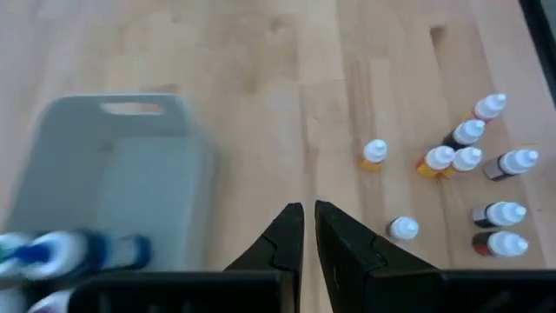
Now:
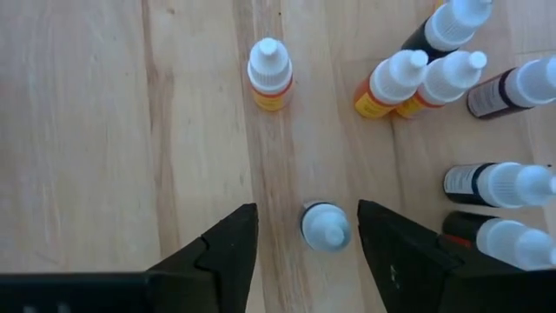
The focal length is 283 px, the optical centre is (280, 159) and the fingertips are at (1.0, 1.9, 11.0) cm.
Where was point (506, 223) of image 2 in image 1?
[500, 233]
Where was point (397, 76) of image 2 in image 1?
[438, 157]
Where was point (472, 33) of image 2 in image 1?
[476, 138]
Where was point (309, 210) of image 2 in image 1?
[392, 224]
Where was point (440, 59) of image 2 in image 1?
[460, 150]
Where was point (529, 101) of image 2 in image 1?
[512, 171]
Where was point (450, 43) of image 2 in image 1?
[466, 142]
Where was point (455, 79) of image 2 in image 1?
[468, 160]
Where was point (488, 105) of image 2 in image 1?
[494, 172]
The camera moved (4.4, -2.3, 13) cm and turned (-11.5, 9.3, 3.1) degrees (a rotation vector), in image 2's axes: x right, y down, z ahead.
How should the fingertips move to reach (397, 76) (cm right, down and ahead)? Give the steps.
Same point in image 1: (438, 157)
Lens distortion: small
Without the rotation = (438, 157) rotated by (11.5, -9.3, -3.1) degrees = (383, 94)
Disparity in y = 94 - 76 = 18 px
Pixels from centre = 94 - 159 = -65 px
Depth = (focal length * move down - pixels from centre * move ahead) / disparity = (283 * (-2.3) - (-65) * 13) / 18 = (-650.9 - (-845)) / 18 = 194.1 / 18 = 10.8 cm
Right of the camera = (x - centre x) * depth / focal length = (397 - 280) * 10.8 / 283 = 4.5 cm
Down from the camera = (y - centre y) * depth / focal length = (76 - 159) * 10.8 / 283 = -3.2 cm
From the fingertips = (right, down, depth) - fingertips = (4.5, -3.2, 10.8) - (1.0, 1.9, 11.0) = (3.5, -5.1, -0.2) cm
Would closing now pinch that exact spot? no
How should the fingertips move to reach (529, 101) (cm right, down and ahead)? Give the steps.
Same point in image 1: (512, 171)
Lens distortion: small
Without the rotation = (512, 171) rotated by (11.5, -9.3, -3.1) degrees = (445, 105)
Disparity in x = 445 - 529 = -84 px
Pixels from centre = 445 - 280 = 165 px
Depth = (focal length * move right - pixels from centre * move ahead) / disparity = (283 * 4.4 - 165 * 13) / (-84) = (1245.2 - 2145) / (-84) = -899.8 / (-84) = 10.7 cm
Right of the camera: about 9.6 cm
Down from the camera: about -2.2 cm
From the fingertips = (right, down, depth) - fingertips = (9.6, -2.2, 10.7) - (1.0, 1.9, 11.0) = (8.6, -4.1, -0.3) cm
Would closing now pinch that exact spot? no
